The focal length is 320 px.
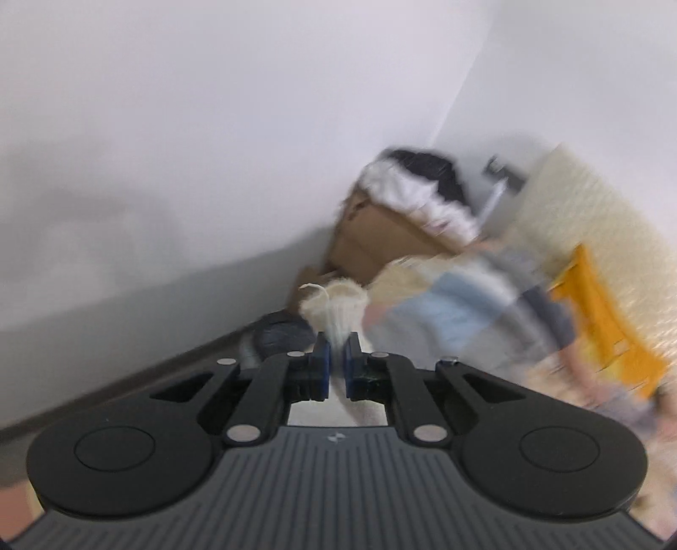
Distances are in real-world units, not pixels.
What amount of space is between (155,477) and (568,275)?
43.76 inches

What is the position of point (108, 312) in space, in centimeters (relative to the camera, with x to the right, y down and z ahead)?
(-49.6, 10.2, 54.8)

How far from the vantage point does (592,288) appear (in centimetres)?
77.1

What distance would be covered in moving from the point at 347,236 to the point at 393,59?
0.60m

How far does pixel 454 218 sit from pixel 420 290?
415 mm

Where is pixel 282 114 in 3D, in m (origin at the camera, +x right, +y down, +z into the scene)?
(-0.119, -0.323, 0.618)

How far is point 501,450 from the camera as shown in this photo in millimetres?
51

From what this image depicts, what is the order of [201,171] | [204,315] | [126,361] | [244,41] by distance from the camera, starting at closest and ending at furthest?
1. [244,41]
2. [201,171]
3. [126,361]
4. [204,315]

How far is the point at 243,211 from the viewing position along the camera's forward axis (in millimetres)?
714

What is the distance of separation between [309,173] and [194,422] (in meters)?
0.81

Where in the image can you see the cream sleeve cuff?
[334, 306]

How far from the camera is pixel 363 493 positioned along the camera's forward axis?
4.4 centimetres

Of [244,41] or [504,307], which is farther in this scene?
[504,307]

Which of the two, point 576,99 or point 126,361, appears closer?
point 126,361

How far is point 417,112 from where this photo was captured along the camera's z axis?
102.2 centimetres

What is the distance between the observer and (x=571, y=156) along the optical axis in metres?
0.88

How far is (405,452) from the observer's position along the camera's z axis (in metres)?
0.06

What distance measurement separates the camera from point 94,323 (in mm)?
525
